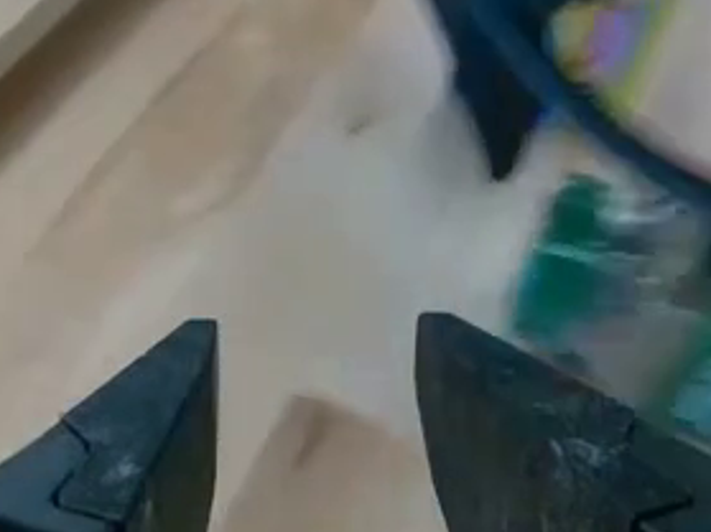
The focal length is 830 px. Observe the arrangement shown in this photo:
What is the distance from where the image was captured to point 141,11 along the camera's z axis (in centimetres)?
30.4

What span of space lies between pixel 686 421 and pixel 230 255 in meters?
0.125

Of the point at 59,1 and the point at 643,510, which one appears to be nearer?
the point at 643,510

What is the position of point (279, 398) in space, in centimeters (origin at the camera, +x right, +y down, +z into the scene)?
(-2.0, 3.4, 21.6)

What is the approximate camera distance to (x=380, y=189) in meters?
0.258

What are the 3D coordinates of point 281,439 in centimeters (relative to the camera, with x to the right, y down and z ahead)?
(-1.9, 4.3, 21.0)

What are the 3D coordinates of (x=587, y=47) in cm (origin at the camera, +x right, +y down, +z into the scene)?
(6.7, -6.5, 25.2)

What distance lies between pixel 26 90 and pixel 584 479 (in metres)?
0.259

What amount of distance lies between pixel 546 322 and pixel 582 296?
1.4 cm

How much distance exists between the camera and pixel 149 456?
6.7 cm

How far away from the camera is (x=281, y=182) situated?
258mm

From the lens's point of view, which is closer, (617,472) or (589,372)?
(617,472)

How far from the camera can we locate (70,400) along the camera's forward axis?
211 mm

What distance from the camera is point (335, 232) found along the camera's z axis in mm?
248

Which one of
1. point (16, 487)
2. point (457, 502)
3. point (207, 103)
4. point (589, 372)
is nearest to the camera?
point (16, 487)

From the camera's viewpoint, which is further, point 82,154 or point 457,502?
point 82,154

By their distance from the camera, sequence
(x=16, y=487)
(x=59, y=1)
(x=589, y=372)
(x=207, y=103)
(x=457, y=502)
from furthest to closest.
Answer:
(x=207, y=103) > (x=59, y=1) > (x=589, y=372) > (x=457, y=502) > (x=16, y=487)

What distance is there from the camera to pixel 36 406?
0.209 m

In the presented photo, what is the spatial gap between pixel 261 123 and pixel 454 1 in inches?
4.05

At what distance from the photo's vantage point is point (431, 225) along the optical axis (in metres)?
0.251

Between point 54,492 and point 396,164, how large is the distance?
0.213 metres

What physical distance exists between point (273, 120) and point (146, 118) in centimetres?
4.3

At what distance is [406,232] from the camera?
249mm
